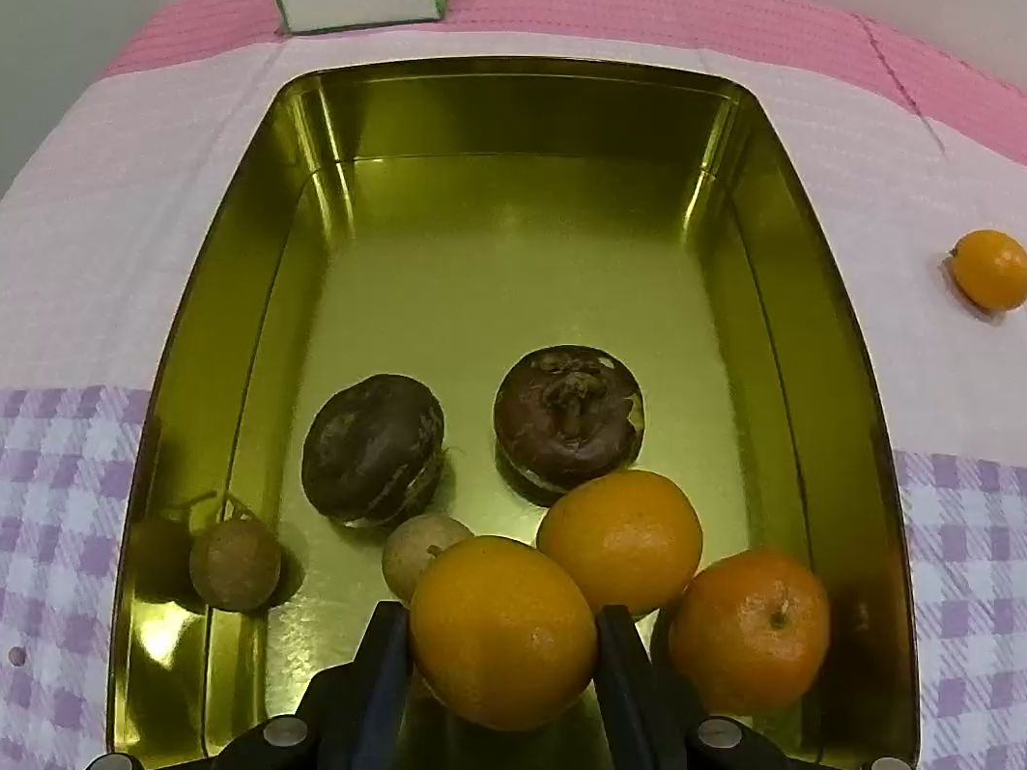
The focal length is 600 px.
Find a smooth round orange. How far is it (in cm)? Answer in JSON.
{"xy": [504, 641], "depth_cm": 10.0}
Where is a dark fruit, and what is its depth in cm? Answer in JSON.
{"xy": [376, 441], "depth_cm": 13.9}
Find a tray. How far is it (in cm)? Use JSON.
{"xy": [435, 222], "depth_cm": 20.4}
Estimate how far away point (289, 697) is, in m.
0.14
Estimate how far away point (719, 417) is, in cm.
17.5
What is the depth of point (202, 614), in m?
0.14
